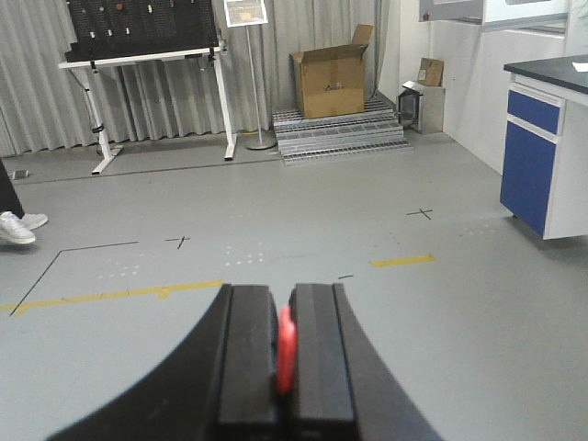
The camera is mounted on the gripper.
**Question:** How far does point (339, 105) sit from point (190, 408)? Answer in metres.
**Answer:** 3.5 m

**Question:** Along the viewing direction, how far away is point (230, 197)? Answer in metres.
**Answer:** 2.8 m

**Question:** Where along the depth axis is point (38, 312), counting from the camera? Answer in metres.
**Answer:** 1.9 m

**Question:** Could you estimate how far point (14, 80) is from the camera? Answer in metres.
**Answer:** 3.8 m

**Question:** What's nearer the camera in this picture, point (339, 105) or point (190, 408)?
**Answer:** point (190, 408)

